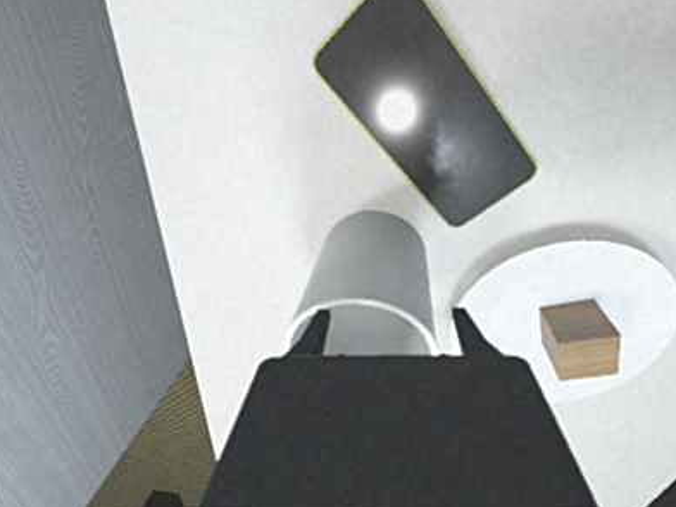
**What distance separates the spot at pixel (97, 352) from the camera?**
0.707 meters

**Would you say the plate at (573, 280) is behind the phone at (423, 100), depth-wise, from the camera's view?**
yes

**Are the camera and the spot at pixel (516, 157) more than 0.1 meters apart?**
yes

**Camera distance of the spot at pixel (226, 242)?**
0.288 meters

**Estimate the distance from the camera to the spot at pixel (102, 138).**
0.637 meters

